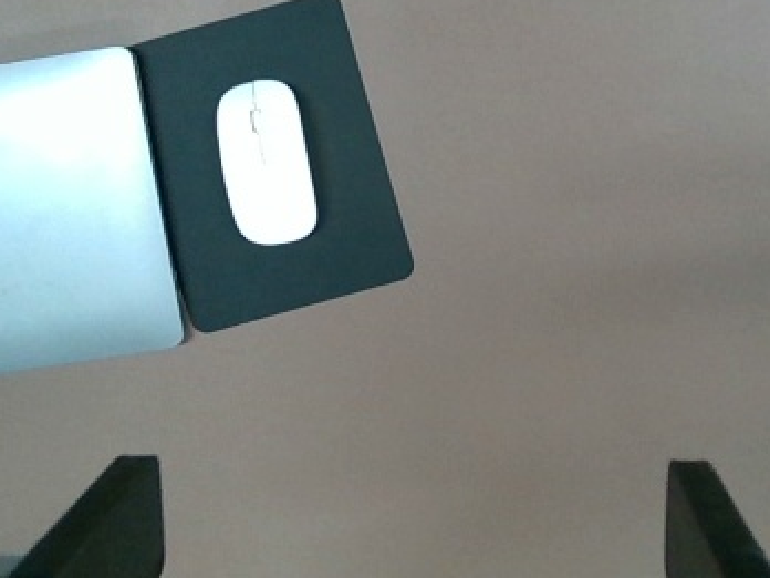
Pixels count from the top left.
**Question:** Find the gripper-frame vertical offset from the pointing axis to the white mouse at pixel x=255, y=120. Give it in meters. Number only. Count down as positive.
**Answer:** -0.066

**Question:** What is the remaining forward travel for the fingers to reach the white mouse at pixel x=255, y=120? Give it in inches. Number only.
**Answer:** 16.7

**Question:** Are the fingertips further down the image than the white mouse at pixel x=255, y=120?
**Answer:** yes

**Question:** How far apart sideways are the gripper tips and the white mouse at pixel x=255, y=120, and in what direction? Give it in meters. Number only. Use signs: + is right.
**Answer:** -0.134

